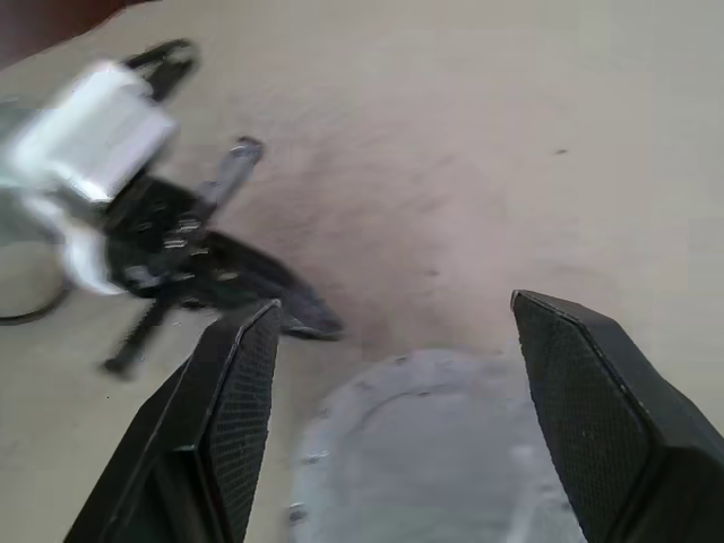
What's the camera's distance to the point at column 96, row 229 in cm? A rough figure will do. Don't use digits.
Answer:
Seventeen centimetres
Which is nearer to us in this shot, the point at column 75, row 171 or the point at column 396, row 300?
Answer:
The point at column 75, row 171
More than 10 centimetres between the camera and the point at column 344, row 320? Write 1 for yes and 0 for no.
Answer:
1
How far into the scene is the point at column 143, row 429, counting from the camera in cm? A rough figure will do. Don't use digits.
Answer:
Six centimetres
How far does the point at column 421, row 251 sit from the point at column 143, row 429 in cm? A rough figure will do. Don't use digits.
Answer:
Twenty centimetres
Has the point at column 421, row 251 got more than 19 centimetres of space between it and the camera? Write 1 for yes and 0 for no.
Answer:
1
